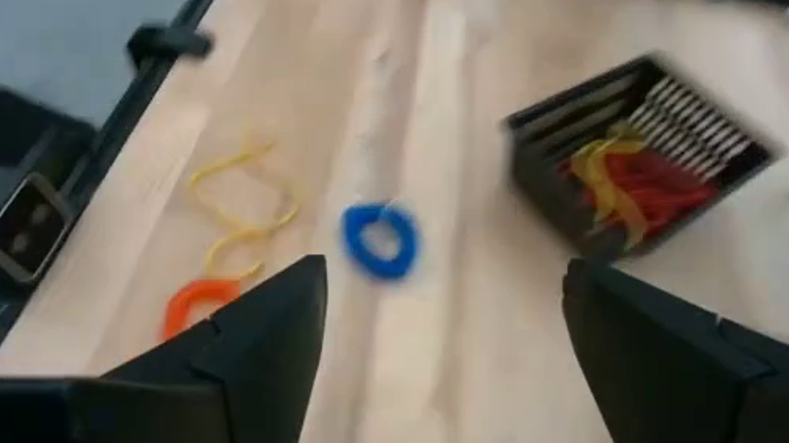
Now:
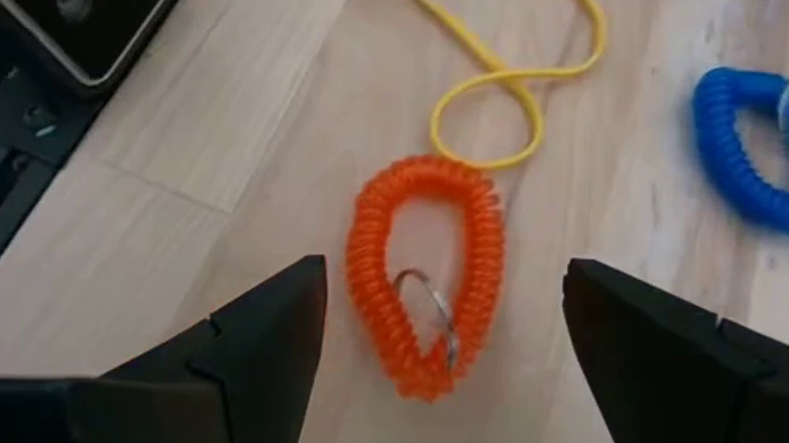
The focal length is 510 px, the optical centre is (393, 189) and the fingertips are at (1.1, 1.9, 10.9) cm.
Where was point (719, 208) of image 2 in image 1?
[360, 274]
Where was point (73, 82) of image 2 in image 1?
[17, 282]
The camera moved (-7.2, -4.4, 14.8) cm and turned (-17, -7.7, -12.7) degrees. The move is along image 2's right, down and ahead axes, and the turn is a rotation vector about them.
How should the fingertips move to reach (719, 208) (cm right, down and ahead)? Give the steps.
Same point in image 1: (360, 274)
Lens distortion: small
Without the rotation = (360, 274) rotated by (17, 7.7, 12.7) degrees = (428, 121)
Shift in x = 428 - 719 = -291 px
Pixels from centre = 428 - 393 = 35 px
Depth = (focal length * move right - pixels from centre * move ahead) / shift = (510 * (-7.2) - 35 * 14.8) / (-291) = (-3672 - 518) / (-291) = -4190 / (-291) = 14.4 cm
Right of the camera = (x - centre x) * depth / focal length = (719 - 393) * 14.4 / 510 = 9.2 cm
Down from the camera = (y - centre y) * depth / focal length = (208 - 189) * 14.4 / 510 = 0.5 cm
From the fingertips = (right, down, depth) - fingertips = (9.2, 0.5, 14.4) - (1.1, 1.9, 10.9) = (8.1, -1.4, 3.5) cm
Between the fingers? no
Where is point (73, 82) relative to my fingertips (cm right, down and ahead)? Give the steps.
Same point in image 1: (17, 282)
Lens distortion: too large to triangulate
Depth ≈ 11.6 cm
Right of the camera = (x - centre x) * depth / focal length = (73 - 393) * 11.6 / 510 = -7.3 cm
Down from the camera = (y - centre y) * depth / focal length = (82 - 189) * 11.6 / 510 = -2.4 cm
From the fingertips = (right, down, depth) - fingertips = (-7.3, -2.4, 11.6) - (1.1, 1.9, 10.9) = (-8.4, -4.3, 0.7) cm
Between the fingers? no
